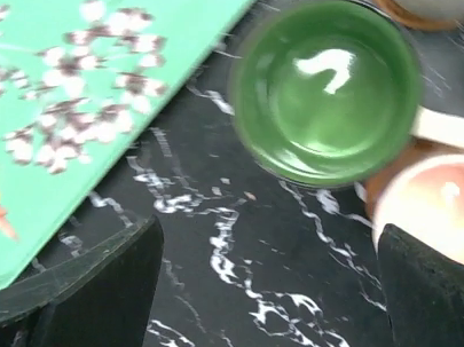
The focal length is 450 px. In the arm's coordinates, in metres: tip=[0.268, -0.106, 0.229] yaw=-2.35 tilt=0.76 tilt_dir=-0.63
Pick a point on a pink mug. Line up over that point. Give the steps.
Pink mug: pixel (459, 203)
Going straight down, the gripper lands at: (296, 184)
Offset right in the picture ≈ 0.100 m
Offset up in the picture ≈ -0.019 m
Picture right, in the arm's axes = (cos(yaw), sin(yaw)) = (cos(-2.35), sin(-2.35)) = (-0.703, -0.711)
Picture up, in the arm's axes = (-sin(yaw), cos(yaw)) = (0.711, -0.703)
Move = offset right × picture right + offset up × picture up = 0.100 × (-0.703, -0.711) + (-0.019) × (0.711, -0.703) = (-0.084, -0.058) m
Goal = tip + move = (0.268, -0.106) + (-0.084, -0.058) = (0.184, -0.164) m
Distance to move = √((-0.084)² + (-0.058)²) = 0.102 m
Lined up to begin with (within 0.02 m)? 0.102 ≥ 0.02, so no
